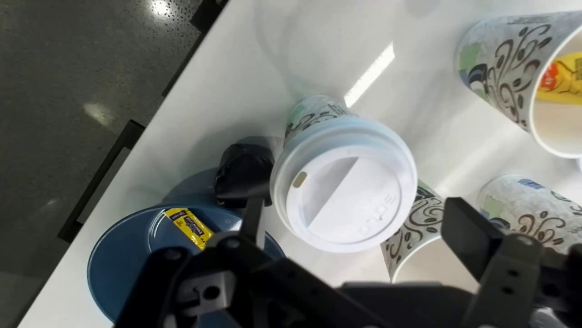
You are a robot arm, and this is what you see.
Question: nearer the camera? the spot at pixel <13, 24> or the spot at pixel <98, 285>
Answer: the spot at pixel <98, 285>

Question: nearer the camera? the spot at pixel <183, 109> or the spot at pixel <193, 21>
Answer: the spot at pixel <183, 109>

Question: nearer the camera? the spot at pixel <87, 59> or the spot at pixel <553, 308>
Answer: the spot at pixel <553, 308>

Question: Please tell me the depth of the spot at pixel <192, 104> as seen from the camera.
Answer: 287 mm

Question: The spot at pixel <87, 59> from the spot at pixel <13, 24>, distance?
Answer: 217 mm

